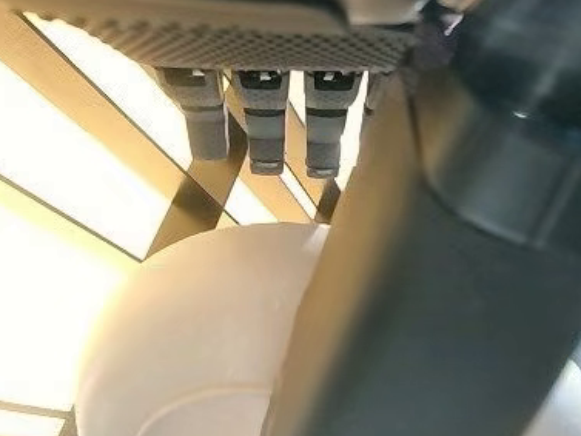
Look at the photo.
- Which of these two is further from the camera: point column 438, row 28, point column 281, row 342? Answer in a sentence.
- Ranking point column 438, row 28 and point column 281, row 342 by depth, the farther comes out as point column 281, row 342.
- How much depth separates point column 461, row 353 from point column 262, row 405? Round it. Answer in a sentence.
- In this image, point column 262, row 405 is behind point column 461, row 353 by roughly 3 centimeters.
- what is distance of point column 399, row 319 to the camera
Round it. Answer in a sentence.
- Seen from the camera, point column 399, row 319 lies at a depth of 7 centimeters.
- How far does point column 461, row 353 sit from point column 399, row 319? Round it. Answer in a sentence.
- The real-world distance between point column 399, row 319 and point column 461, row 353 is approximately 1 centimeter.
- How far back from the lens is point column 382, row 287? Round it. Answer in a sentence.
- Along the camera's viewing axis, point column 382, row 287 is 7 centimeters out.
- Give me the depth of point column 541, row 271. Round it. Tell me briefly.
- The scene depth at point column 541, row 271 is 6 centimeters.
